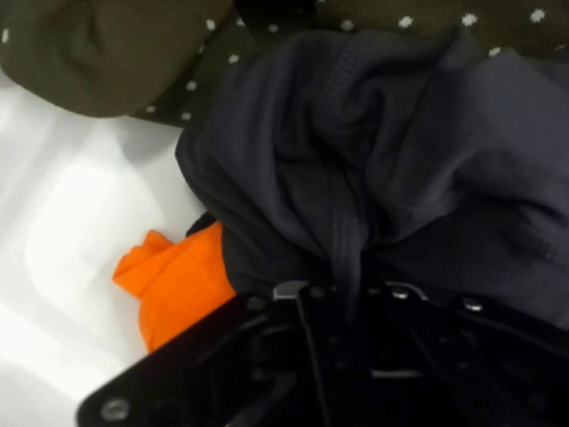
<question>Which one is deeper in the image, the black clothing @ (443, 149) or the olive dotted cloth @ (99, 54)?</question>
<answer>The olive dotted cloth.</answer>
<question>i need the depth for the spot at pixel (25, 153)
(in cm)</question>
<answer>About 20cm.</answer>
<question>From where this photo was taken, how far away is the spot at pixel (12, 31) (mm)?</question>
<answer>About 135mm.</answer>
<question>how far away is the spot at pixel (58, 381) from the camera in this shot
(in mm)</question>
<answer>About 210mm.</answer>
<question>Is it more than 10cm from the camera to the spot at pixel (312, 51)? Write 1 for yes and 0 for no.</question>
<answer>1</answer>
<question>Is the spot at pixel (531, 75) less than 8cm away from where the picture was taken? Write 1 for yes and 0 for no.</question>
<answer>0</answer>
